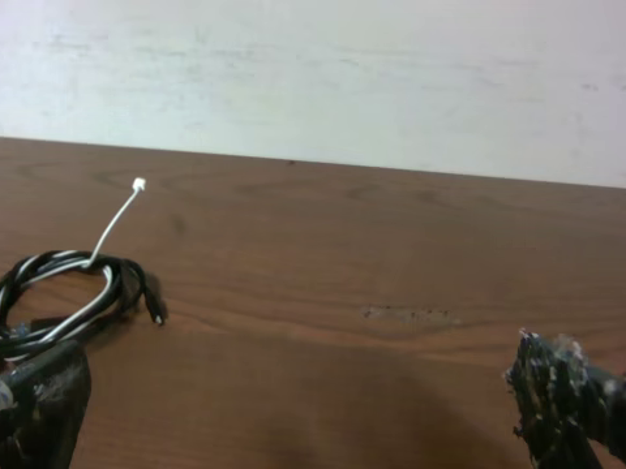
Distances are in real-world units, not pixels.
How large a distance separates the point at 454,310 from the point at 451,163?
290 mm

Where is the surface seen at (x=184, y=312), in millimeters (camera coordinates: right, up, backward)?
(-104, -63, -339)

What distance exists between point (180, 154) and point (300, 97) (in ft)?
0.63

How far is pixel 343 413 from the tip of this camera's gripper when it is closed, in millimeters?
195

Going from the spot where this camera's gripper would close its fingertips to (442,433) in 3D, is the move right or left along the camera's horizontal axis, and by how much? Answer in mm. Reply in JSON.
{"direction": "right", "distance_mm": 85}

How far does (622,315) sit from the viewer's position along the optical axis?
0.36m

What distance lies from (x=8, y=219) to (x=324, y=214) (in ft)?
1.13

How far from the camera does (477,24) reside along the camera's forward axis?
19.73 inches

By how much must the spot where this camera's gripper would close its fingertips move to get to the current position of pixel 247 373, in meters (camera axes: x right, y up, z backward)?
(-0.041, -0.062, -0.197)

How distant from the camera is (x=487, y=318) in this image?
13.84 inches

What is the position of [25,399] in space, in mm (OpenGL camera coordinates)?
(-48, -28, -68)

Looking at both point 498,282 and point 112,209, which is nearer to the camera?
point 498,282

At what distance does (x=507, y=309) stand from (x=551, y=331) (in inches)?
1.36

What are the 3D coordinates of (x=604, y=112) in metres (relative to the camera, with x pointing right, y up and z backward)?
(0.361, 0.151, -0.538)

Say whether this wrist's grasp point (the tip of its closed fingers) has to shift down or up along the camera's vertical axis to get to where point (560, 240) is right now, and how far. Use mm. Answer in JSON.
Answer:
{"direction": "up", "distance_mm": 28}

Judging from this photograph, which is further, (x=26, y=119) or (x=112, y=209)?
(x=26, y=119)

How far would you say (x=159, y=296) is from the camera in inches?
13.87

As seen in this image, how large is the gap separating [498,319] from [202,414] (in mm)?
242

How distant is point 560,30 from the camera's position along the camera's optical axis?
49.8 cm

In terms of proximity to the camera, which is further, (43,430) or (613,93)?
(613,93)

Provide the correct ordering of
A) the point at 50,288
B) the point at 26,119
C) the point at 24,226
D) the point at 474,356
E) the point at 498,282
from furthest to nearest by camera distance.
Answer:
the point at 26,119 → the point at 24,226 → the point at 498,282 → the point at 50,288 → the point at 474,356

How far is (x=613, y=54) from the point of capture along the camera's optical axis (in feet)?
1.66

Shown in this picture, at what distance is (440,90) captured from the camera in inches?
21.34

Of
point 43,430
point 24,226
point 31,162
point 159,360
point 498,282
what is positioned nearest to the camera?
point 43,430

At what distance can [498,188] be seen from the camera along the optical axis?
55.9 centimetres

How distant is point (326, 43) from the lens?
20.58 inches

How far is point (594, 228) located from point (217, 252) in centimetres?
41.3
